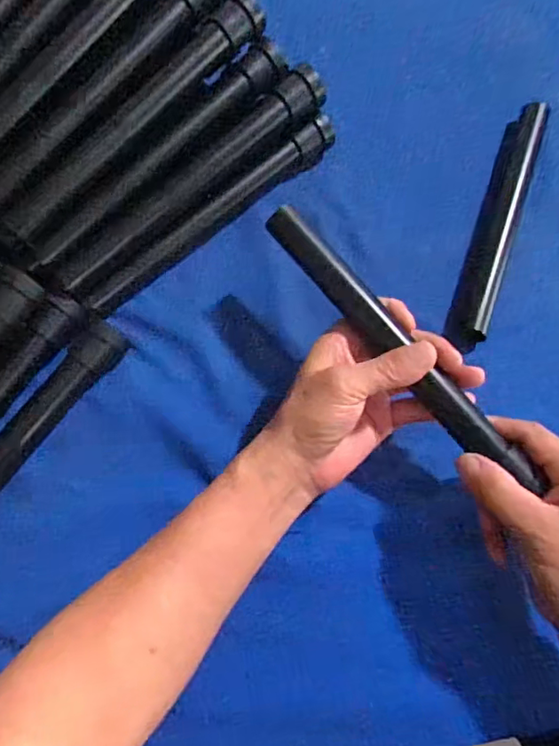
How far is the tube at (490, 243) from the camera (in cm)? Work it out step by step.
Endpoints: (530, 102), (460, 350)
Actual size ≈ 21.0 cm
Size in pixels = sqrt((530 - 460)^2 + (350 - 102)^2) = 258 px
Focal length ≈ 550 px
Depth = focal length * actual size / size in pixels = 550 * 21.0 / 258 = 44.8 cm
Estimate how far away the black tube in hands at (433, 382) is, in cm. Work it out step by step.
Endpoints: (272, 215), (538, 496)
Actual size ≈ 25.4 cm
Size in pixels = sqrt((538 - 272)^2 + (496 - 215)^2) = 387 px
Depth = focal length * actual size / size in pixels = 550 * 25.4 / 387 = 36.1 cm
